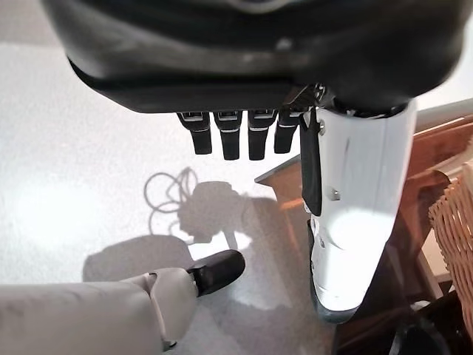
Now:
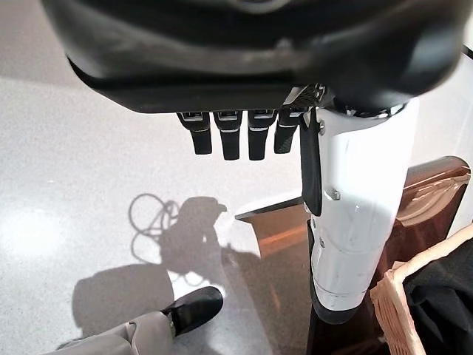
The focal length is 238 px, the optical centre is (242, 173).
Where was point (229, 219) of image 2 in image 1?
[248, 183]
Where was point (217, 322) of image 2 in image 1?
[239, 285]
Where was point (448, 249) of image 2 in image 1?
out of view
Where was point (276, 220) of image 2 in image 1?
[297, 183]
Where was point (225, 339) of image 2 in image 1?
[249, 301]
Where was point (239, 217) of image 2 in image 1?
[259, 179]
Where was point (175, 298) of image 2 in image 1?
[196, 261]
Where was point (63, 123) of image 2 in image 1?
[71, 86]
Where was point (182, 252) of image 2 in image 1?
[201, 216]
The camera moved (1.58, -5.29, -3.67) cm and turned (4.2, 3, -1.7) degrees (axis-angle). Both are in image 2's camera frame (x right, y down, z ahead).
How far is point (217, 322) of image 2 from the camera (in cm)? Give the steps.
Same point in image 1: (239, 285)
Lens distortion: small
Without the rotation = (239, 285) rotated by (-4.2, -3, 1.7) degrees = (222, 307)
Shift in y = 307 - 322 = -15 px
Pixels from centre = 307 - 173 = 134 px
Depth = (focal length * move down - pixels from centre * move ahead) / shift = (238 * (-5.29) - 134 * (-3.67)) / (-15) = (-1259.02 - (-491.78)) / (-15) = -767.24 / (-15) = 51.1 cm
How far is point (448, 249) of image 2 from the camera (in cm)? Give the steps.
Same point in image 1: out of view, so can't triangulate
Estimated depth: about 22.5 cm
